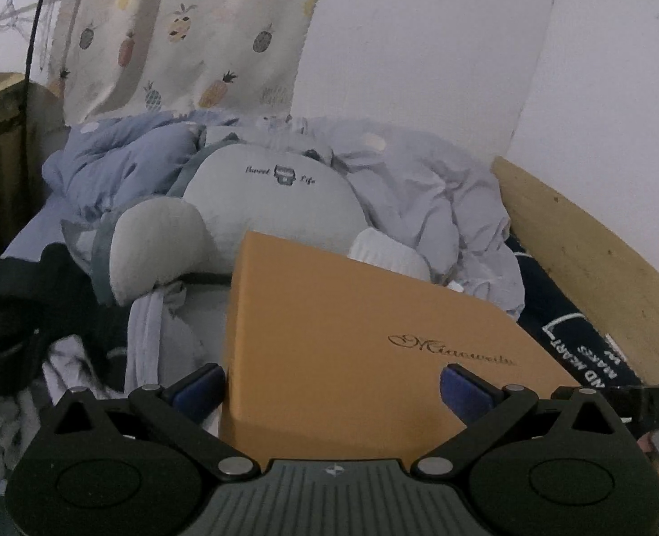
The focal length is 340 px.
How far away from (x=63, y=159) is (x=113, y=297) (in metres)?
0.80

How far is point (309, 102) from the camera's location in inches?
46.30

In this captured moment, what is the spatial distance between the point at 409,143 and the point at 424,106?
29.9 centimetres

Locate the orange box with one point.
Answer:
[349,340]

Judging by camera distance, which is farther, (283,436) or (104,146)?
(104,146)

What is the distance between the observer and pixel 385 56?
1.10 meters

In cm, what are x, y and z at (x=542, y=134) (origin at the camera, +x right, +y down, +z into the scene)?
(91.7, -59.9, 117.0)

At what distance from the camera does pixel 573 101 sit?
97.5cm

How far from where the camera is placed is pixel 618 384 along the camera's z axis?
21.52 inches

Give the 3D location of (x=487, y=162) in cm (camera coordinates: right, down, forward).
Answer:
(74.3, -51.2, 142.1)

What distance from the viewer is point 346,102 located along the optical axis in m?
1.19

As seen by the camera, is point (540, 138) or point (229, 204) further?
point (540, 138)

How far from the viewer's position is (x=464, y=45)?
1.09 m

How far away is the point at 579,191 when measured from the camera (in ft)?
3.26

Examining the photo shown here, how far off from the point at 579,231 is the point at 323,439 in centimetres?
126.1

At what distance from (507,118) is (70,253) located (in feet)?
5.52

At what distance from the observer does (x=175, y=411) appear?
0.08 meters

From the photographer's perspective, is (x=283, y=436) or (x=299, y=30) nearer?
(x=283, y=436)
